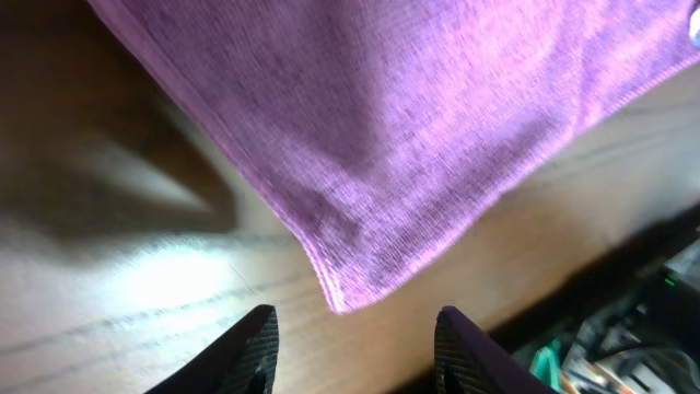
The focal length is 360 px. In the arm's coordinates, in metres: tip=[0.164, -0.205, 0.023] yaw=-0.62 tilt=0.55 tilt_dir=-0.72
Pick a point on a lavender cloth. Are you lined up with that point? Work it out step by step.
Lavender cloth: at (385, 107)
Going straight down, the gripper lands at: (293, 248)
Gap right in the image ≈ 0.032 m
Gap up in the image ≈ 0.046 m
Image right, in the arm's axes = (cos(yaw), sin(yaw)) = (cos(-0.62), sin(-0.62)) = (0.814, -0.581)
Image up, in the arm's axes = (-sin(yaw), cos(yaw)) = (0.581, 0.814)
Move = gap right × image right + gap up × image up = 0.032 × (0.814, -0.581) + 0.046 × (0.581, 0.814) = (0.053, 0.019) m
New position = tip + move = (0.164, -0.205) + (0.053, 0.019) = (0.217, -0.186) m
Length of the move = √(0.053² + 0.019²) = 0.056 m
Lined up (within 0.02 m)? 0.056 ≥ 0.02, so no
